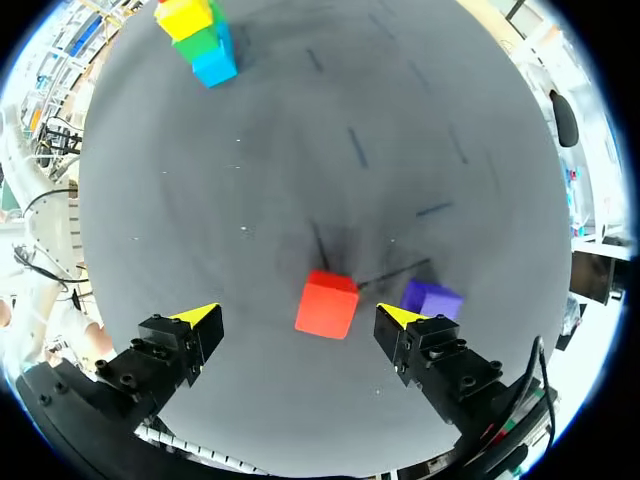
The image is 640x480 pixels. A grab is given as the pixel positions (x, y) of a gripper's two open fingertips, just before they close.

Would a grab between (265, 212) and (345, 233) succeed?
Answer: No

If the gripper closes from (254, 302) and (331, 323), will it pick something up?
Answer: No

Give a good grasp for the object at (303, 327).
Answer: [[288, 289], [365, 305]]

